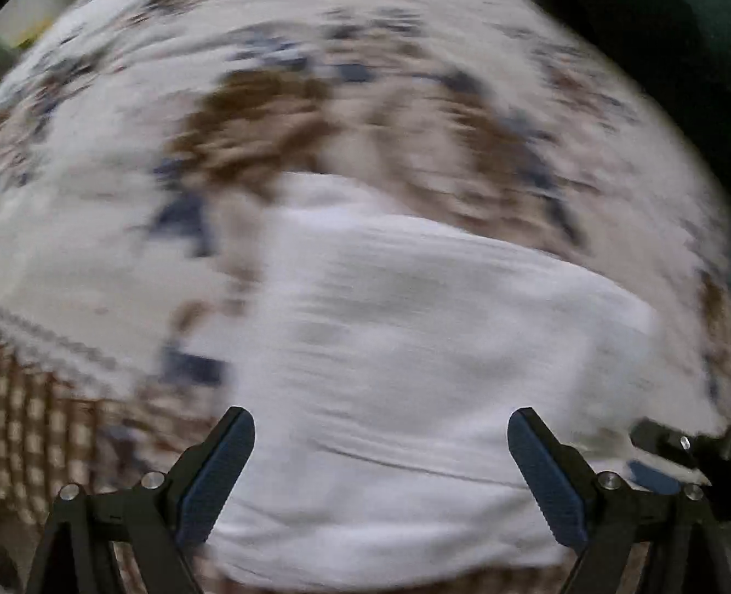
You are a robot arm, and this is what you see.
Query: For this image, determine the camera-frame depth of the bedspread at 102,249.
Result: 18.5 centimetres
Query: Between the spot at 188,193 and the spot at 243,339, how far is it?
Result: 10.8 centimetres
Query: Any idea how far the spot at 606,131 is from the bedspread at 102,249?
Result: 48.0 centimetres
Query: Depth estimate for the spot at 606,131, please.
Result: 26.6 centimetres
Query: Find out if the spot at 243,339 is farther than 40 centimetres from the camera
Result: no
